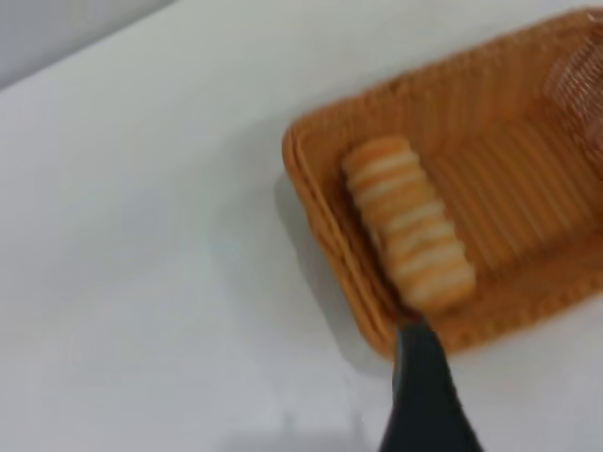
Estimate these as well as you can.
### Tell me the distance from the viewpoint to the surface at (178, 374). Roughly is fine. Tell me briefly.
That's 45 centimeters.

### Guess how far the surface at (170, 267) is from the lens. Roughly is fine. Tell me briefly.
It's 48 centimeters away.

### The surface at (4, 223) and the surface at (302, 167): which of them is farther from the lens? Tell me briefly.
The surface at (4, 223) is deeper.

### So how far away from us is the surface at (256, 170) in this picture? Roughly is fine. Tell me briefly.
That's 51 centimeters.

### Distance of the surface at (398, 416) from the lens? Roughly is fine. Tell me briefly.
The depth is 9 centimeters.

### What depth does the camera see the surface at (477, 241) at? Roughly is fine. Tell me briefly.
Around 49 centimeters.

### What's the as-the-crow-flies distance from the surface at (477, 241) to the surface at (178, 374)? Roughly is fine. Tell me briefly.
My estimate is 27 centimeters.

